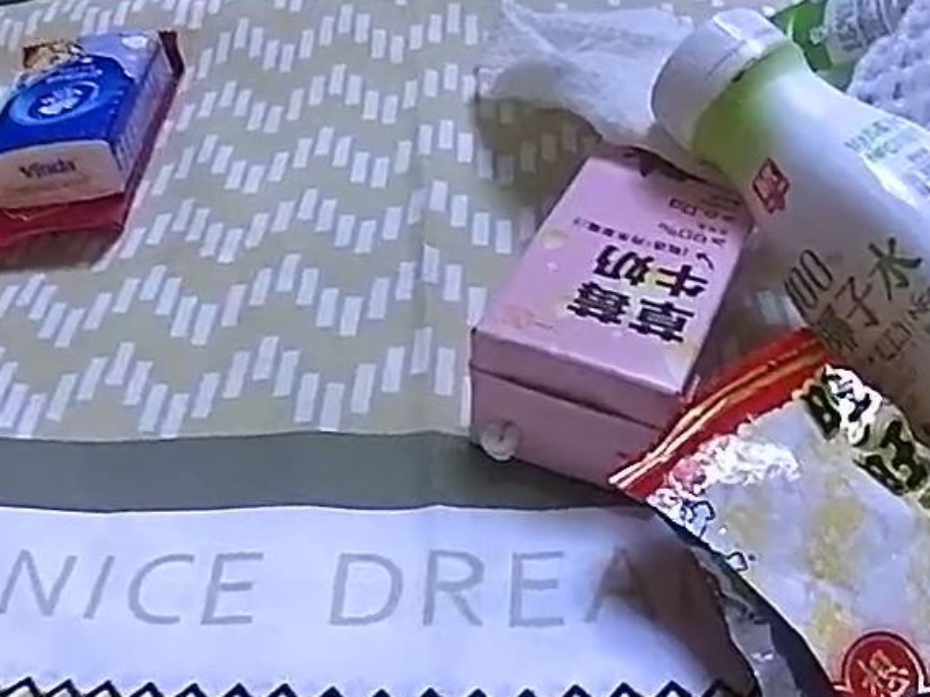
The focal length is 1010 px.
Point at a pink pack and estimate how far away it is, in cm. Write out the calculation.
Pixel: (584, 351)
Opposite edges: (506, 283), (702, 353)
Size in pixels = √((702 − 506)² + (353 − 283)²) = 208 px
True size ≈ 4.7 cm
Distance = focal length × true size ÷ size in pixels = 1010 × 4.7 ÷ 208 = 22.8 cm
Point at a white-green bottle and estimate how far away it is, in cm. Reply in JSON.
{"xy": [912, 255], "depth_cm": 19.6}
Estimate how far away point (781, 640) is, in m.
0.18
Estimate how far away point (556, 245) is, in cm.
23.5
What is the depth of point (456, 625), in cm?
21.0
